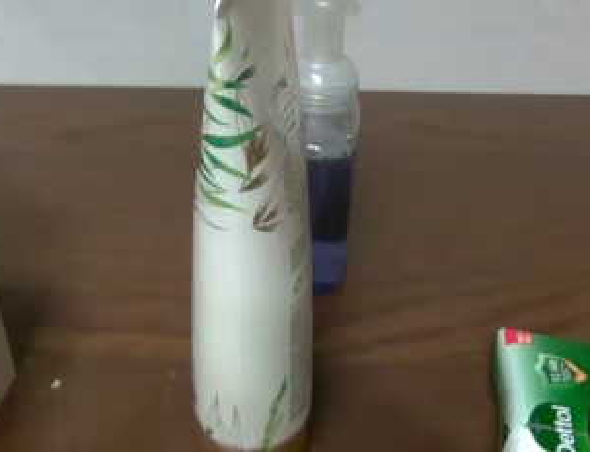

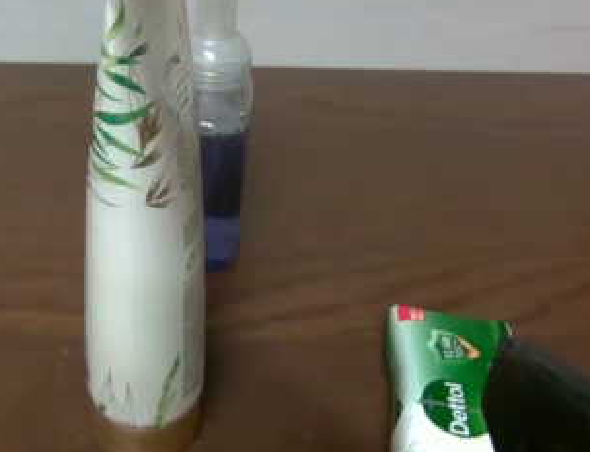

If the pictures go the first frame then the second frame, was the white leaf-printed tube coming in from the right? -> Yes
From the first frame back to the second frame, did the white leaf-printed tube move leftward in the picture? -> Yes
